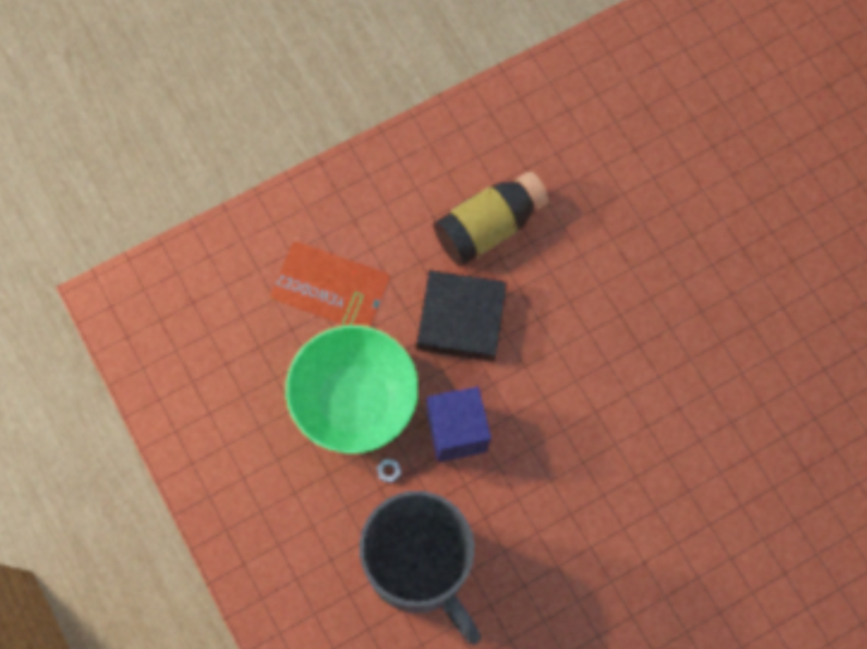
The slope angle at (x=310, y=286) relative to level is 0 degrees.
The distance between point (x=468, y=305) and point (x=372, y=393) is 4.1 inches.
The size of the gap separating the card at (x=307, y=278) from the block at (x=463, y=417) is 3.3 inches.
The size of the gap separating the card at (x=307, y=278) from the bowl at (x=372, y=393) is 0.8 inches.
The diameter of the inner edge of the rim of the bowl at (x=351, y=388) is 3.8 inches.
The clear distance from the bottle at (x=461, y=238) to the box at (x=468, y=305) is 0.3 inches.
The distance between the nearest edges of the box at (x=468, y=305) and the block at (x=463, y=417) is 1.4 inches.
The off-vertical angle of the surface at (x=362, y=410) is 90 degrees.
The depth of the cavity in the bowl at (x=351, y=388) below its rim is 1.3 inches.
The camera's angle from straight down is 18 degrees.
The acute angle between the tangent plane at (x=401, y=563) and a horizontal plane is 0 degrees.
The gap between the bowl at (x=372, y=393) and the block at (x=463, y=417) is 0.3 inches.
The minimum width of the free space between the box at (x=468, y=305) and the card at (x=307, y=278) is 1.2 inches.
